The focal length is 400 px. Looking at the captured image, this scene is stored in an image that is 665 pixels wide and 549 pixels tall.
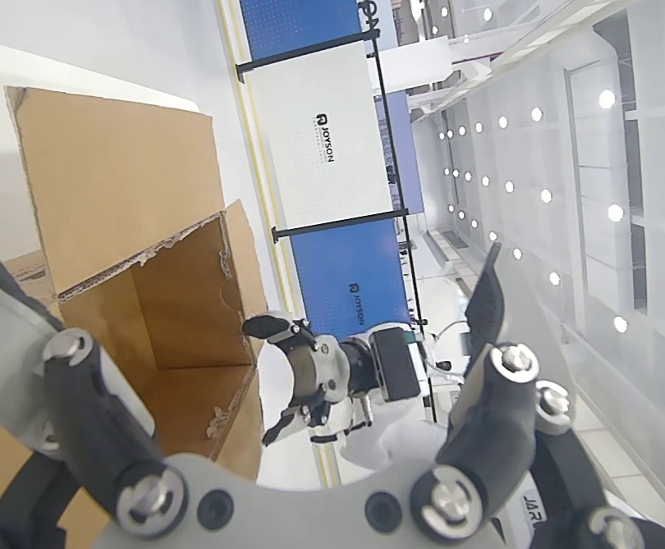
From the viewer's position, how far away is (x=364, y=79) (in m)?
2.91

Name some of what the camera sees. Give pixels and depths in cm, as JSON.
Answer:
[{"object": "box", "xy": [127, 220], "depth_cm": 28.4}]

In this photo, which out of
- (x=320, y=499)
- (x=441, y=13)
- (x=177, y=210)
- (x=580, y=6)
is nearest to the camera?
(x=320, y=499)

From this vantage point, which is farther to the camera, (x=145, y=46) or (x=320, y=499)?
(x=145, y=46)

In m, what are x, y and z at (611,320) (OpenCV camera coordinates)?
(3.618, 0.594, 5.326)

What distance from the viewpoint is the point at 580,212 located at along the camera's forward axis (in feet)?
17.72

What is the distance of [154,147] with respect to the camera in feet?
1.04

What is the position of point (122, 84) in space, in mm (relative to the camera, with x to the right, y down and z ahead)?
(-319, -287, 544)

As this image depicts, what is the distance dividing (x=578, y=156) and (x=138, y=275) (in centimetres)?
603.6

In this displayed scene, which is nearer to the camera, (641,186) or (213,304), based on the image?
(213,304)

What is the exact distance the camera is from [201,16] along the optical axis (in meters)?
2.42

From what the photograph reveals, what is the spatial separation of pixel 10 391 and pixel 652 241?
18.628ft

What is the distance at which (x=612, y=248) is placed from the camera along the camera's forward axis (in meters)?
5.02

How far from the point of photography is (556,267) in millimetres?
6181

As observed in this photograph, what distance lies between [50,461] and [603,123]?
19.457ft

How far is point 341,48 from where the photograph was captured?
9.408 feet

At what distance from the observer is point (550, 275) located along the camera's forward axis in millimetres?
6332

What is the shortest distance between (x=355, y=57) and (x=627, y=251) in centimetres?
413.6
